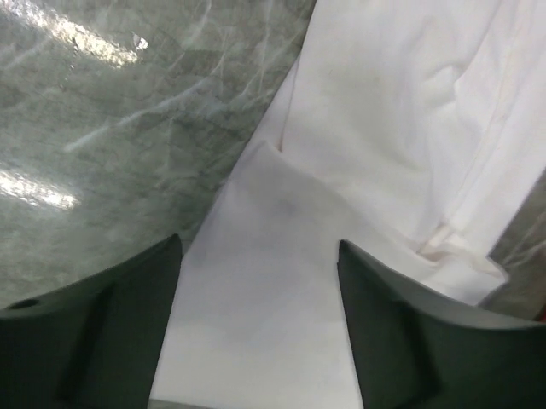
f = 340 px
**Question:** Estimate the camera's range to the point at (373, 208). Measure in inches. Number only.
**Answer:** 9.5

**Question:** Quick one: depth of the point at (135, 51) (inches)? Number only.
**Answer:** 6.6

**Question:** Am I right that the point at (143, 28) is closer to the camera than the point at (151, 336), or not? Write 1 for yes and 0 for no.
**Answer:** 0

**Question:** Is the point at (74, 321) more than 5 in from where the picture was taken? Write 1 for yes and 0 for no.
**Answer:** 0

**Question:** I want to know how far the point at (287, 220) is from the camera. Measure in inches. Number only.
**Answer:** 9.1

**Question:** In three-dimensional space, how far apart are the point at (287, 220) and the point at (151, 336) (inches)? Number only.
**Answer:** 5.1

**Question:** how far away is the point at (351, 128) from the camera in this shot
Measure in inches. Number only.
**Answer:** 8.8

